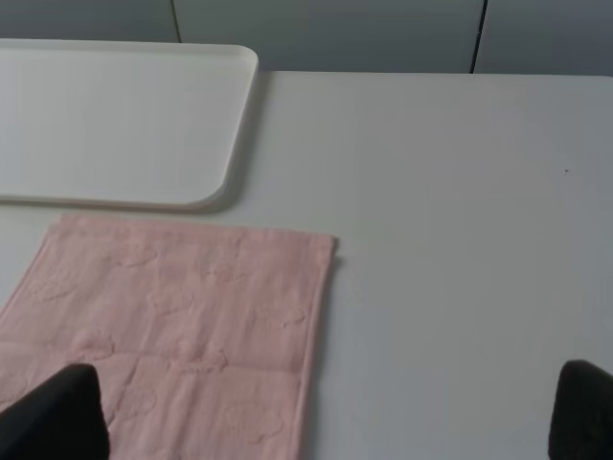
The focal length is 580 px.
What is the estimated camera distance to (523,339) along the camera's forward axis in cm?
41.2

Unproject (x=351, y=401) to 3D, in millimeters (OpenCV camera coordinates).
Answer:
(28, 111, 384)

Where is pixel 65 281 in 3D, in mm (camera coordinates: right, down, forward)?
(-187, 38, 451)

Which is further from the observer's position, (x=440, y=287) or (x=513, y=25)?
(x=513, y=25)

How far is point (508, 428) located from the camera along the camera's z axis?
37.1cm

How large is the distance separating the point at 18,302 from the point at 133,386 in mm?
121

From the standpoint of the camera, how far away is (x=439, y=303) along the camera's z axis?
0.432 m

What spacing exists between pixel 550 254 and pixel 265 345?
23.3cm

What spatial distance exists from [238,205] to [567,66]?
427mm

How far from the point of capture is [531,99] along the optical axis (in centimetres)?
58.2

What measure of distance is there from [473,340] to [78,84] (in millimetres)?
457

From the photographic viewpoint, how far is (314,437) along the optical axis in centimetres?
36.7

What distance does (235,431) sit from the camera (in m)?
0.372

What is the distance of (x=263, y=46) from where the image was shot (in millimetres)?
689

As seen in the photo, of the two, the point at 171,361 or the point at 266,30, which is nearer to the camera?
the point at 171,361

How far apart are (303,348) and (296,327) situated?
18 mm

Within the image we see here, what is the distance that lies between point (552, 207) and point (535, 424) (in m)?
0.194

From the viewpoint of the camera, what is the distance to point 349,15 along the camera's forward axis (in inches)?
25.70

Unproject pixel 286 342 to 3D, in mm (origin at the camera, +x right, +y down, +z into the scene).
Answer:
(-16, 78, 410)

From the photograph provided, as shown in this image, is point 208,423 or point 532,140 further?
point 532,140

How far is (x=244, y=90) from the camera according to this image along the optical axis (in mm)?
595
